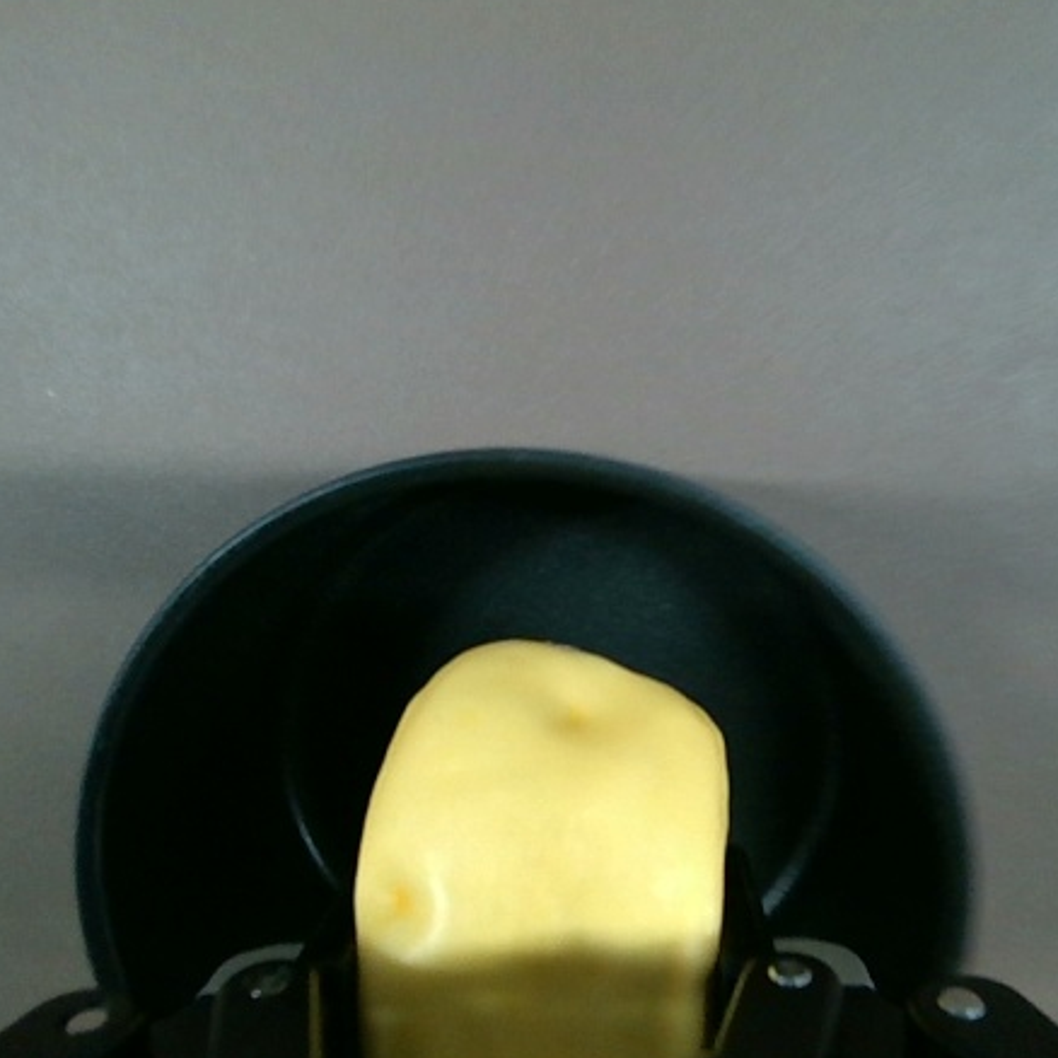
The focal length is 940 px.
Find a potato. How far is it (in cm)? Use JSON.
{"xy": [544, 887], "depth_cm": 11.9}
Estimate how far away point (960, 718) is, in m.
0.255
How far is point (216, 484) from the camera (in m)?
0.254
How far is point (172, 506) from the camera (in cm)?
25.5
